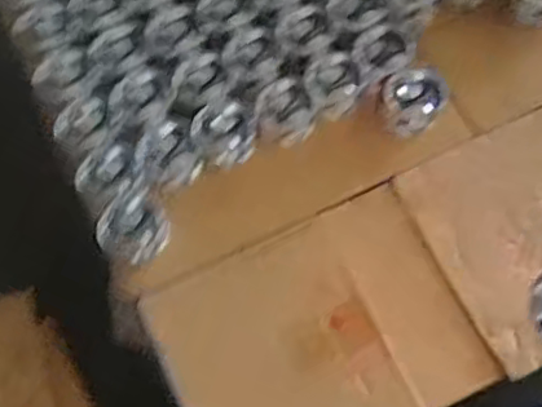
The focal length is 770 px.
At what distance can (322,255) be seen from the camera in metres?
1.039

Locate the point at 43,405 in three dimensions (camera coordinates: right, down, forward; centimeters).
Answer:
(-33.1, 29.3, 111.5)

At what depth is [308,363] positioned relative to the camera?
0.986 m

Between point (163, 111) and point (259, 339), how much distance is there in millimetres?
328

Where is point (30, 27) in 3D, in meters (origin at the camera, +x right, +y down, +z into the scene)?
(-0.344, -0.251, 1.074)

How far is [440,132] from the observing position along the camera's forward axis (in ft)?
3.497

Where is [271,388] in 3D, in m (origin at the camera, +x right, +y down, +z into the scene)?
(0.000, 0.229, 0.964)

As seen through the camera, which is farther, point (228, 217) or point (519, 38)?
point (519, 38)

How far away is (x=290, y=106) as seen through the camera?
105.1 cm

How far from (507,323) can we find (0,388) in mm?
710

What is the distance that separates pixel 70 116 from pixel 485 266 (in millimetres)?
595

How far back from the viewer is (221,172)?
104.8 cm

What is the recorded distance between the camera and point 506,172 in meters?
1.067

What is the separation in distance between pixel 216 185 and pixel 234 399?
0.929ft

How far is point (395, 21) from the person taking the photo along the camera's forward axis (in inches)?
42.91

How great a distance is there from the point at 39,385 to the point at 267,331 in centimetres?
36.7

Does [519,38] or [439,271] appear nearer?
[439,271]

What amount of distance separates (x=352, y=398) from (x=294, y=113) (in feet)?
1.255

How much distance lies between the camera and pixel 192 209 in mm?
1034

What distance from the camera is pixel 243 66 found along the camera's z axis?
1058mm
